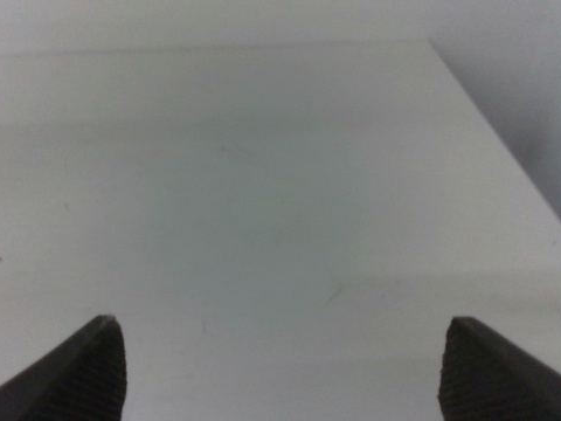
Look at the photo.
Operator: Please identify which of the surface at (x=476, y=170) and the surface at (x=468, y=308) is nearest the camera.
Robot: The surface at (x=468, y=308).
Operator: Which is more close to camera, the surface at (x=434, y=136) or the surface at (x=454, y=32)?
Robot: The surface at (x=434, y=136).
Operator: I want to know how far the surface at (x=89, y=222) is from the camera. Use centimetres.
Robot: 36.5cm.
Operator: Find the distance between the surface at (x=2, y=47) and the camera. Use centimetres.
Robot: 60.9cm.
